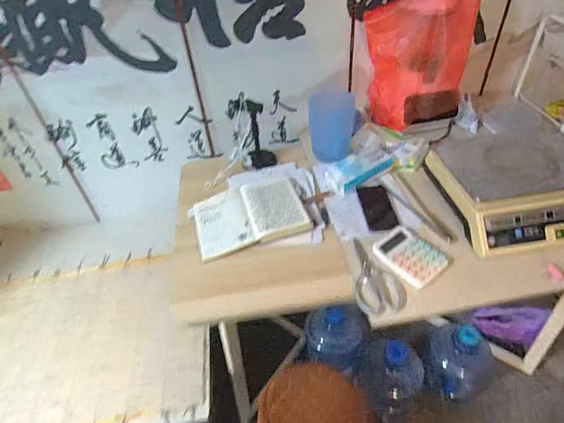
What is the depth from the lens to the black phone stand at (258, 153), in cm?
110.2
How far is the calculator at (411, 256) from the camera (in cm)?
83.4
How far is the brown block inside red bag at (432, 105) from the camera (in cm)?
112.1
